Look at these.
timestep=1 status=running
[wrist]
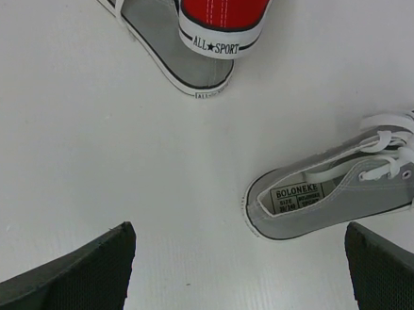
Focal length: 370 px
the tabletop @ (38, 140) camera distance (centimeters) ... 37
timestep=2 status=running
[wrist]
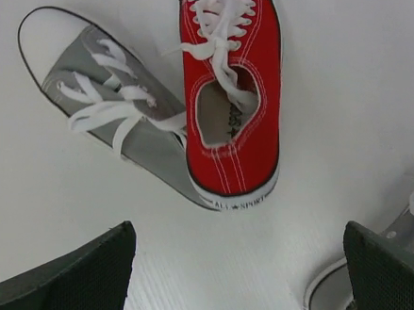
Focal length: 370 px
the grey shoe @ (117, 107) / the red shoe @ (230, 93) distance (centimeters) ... 10
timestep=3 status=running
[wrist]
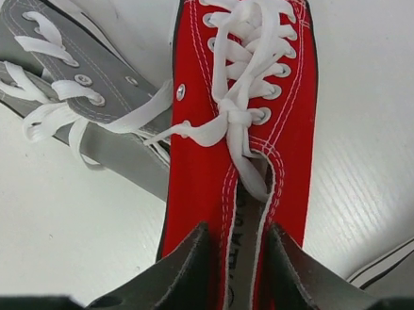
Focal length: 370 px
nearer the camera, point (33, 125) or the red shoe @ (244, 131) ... red shoe @ (244, 131)
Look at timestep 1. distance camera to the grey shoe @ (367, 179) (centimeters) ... 29
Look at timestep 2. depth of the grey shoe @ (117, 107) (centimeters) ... 29
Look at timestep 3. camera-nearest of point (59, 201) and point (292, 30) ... point (292, 30)
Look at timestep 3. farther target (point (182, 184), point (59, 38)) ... point (59, 38)
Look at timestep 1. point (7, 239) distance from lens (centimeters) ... 34
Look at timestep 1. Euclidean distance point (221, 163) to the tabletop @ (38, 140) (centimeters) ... 17
